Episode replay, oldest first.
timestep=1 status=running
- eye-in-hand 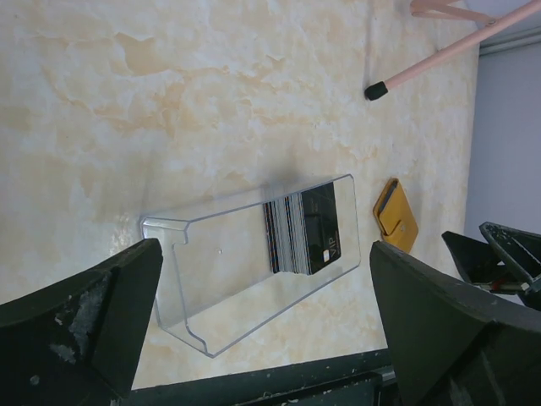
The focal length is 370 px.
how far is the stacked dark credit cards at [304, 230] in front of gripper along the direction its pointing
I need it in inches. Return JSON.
{"result_in": 4.7}
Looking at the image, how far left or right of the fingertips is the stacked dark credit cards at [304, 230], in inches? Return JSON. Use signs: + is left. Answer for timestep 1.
{"left_in": -1.5}
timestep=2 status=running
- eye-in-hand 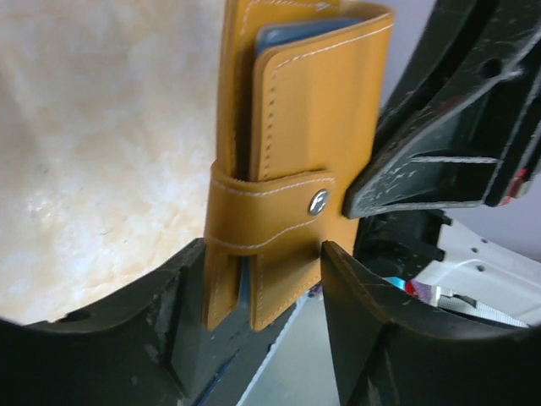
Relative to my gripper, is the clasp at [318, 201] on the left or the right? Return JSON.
{"result": "right"}
